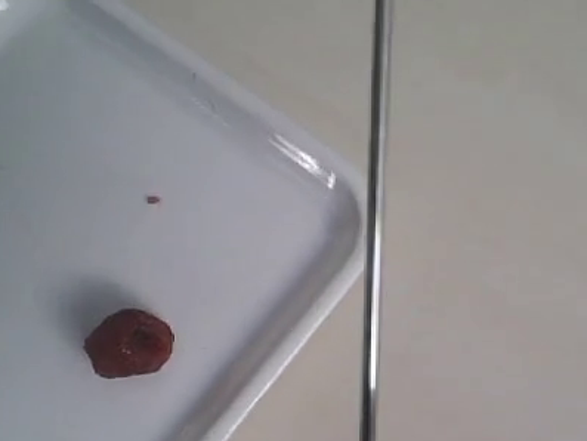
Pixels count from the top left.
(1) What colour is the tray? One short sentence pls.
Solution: The tray is white.
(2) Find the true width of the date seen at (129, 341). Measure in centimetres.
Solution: Best guess: 2.8 cm.
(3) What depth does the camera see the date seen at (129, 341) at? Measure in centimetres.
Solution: The camera is 24.2 cm from the date seen at (129, 341).
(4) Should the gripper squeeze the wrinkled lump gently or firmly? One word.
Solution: Gently
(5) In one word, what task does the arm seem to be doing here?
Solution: Picking
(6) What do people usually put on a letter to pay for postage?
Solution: A stamp
